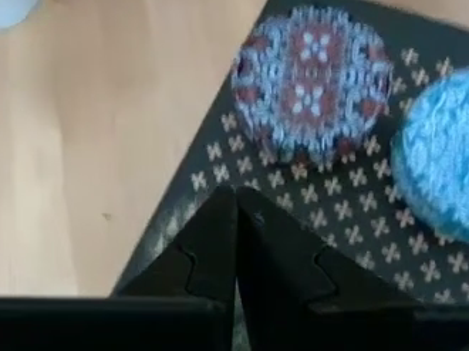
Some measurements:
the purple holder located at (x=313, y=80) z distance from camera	18 cm
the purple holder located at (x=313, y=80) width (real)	6 cm
